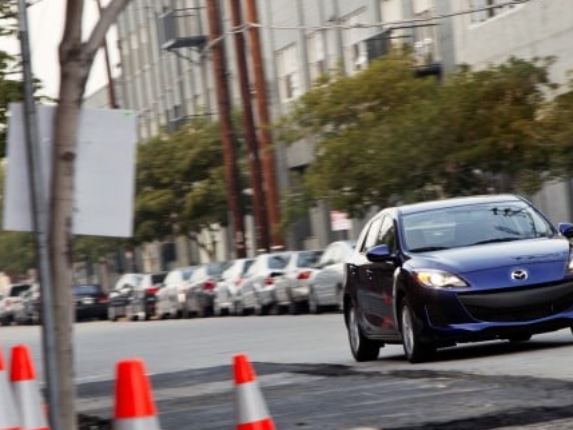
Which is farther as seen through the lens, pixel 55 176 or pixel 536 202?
pixel 536 202

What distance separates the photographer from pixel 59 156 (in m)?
7.76

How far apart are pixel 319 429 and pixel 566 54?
28.1 m

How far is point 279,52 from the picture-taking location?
57473 mm

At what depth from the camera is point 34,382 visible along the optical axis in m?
6.97

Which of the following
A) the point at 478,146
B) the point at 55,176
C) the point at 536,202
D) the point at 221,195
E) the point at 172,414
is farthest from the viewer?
the point at 221,195

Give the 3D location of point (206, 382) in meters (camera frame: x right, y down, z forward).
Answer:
(-0.83, 1.73, 17.64)

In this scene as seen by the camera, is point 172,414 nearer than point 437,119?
Yes

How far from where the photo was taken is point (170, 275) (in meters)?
51.2

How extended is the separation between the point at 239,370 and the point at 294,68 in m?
49.2

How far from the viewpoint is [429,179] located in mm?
36204

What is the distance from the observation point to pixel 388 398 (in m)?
13.0

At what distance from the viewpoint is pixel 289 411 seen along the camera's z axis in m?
12.9

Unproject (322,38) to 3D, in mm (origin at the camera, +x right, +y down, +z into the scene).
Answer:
(1115, -5469, 53020)

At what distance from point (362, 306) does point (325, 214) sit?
3600 centimetres

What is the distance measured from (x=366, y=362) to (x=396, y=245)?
4.75 feet

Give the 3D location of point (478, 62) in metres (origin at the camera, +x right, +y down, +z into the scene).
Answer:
(4.75, -3.78, 42.36)

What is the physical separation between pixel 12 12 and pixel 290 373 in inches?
229

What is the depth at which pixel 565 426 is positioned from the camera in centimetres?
1004

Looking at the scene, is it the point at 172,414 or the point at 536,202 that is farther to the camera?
the point at 536,202

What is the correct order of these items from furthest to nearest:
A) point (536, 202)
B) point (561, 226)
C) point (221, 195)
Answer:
point (221, 195) > point (536, 202) > point (561, 226)

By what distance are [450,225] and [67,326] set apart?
9.47 m

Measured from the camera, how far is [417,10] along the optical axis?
46337 millimetres
